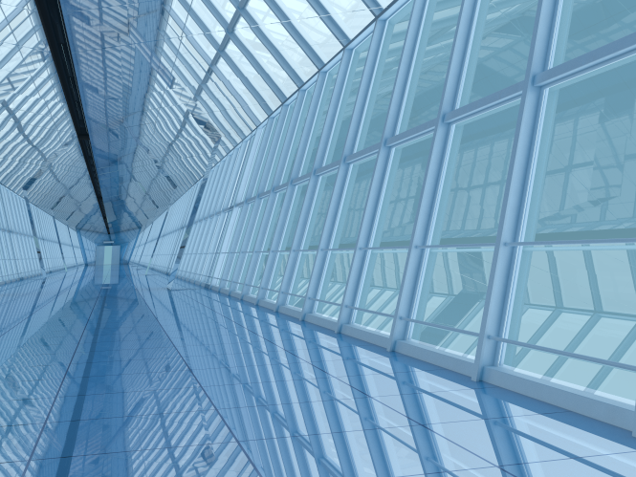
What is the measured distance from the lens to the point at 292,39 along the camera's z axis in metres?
12.9

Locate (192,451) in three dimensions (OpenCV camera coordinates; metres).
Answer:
(-0.61, 1.00, 4.52)

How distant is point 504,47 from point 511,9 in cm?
274

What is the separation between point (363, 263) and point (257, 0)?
3508mm

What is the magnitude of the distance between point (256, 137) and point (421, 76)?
1031 centimetres

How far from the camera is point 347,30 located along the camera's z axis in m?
13.0

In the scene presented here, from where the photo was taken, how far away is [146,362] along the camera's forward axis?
8106mm

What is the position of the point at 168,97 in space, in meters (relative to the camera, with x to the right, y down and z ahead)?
(-2.93, -2.69, 15.87)

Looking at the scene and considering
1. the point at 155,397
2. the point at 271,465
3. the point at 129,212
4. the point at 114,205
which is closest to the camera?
the point at 271,465

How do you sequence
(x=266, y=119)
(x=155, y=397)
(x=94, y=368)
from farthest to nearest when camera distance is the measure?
(x=266, y=119)
(x=94, y=368)
(x=155, y=397)

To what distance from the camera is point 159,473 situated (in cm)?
412

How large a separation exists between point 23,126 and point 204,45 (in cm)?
839

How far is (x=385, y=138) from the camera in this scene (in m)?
10.5

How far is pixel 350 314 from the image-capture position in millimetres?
10310

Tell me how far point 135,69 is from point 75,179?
19199 millimetres

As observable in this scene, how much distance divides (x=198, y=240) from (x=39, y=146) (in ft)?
17.0

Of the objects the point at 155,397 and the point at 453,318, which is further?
the point at 453,318

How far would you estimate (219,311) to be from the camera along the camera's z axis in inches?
580

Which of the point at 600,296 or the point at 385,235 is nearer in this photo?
the point at 385,235

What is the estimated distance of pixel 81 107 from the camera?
15.8 metres

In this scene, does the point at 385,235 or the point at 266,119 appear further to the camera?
the point at 385,235

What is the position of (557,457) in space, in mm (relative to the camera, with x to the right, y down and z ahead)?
(1095, 952, 4119)

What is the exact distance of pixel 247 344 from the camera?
368 inches
